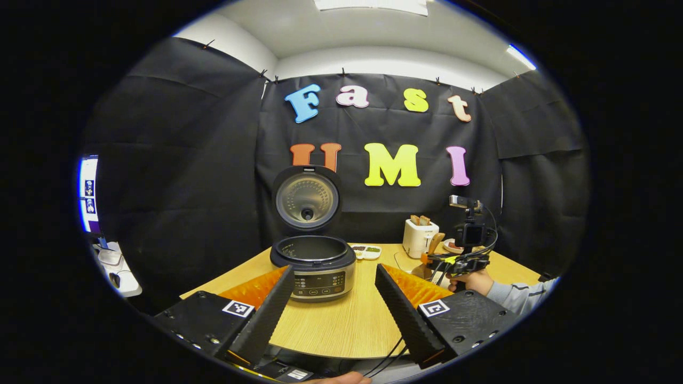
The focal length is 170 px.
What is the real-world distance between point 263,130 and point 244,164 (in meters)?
0.299

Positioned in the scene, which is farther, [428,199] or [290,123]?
[290,123]

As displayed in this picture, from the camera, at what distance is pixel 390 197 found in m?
0.933

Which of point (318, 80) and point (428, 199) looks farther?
point (318, 80)

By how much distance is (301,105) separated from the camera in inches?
40.29

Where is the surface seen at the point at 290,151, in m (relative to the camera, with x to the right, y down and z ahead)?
(-0.316, -0.300, 1.011)

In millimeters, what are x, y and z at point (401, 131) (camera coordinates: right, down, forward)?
(373, -431, 940)

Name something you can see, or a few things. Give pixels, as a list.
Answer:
- counter [341,325]

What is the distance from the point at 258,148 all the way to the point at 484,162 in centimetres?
146.7

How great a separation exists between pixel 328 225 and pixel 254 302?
0.470 meters

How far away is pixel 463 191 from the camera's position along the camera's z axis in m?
0.836

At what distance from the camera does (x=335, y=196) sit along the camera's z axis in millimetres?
523

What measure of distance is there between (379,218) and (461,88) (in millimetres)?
1272

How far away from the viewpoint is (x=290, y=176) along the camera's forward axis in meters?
0.470

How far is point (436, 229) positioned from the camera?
1.947ft

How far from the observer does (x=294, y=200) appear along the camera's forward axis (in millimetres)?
507

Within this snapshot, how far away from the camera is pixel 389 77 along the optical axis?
3.110ft
